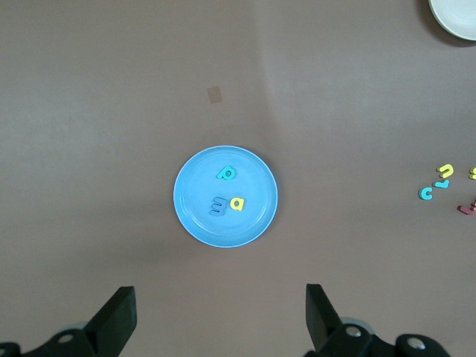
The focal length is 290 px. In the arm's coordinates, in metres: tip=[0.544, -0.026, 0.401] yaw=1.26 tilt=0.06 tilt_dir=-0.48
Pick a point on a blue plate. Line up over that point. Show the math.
Blue plate: pixel (225, 190)
Spot straight below the gripper: (237, 182)
Gap right in the picture ≈ -0.023 m
Gap up in the picture ≈ -0.015 m
Picture right, in the arm's axes = (cos(yaw), sin(yaw)) = (cos(1.26), sin(1.26)) = (0.306, 0.952)
Picture up, in the arm's axes = (-sin(yaw), cos(yaw)) = (-0.952, 0.306)
Move = gap right × picture right + gap up × picture up = -0.023 × (0.306, 0.952) + (-0.015) × (-0.952, 0.306) = (0.007, -0.026) m
New position = tip + move = (0.544, -0.026) + (0.007, -0.026) = (0.551, -0.052) m
Distance to move = √(0.007² + (-0.026)²) = 0.027 m
Lined up before the move (within 0.02 m)? 0.027 ≥ 0.02, so no
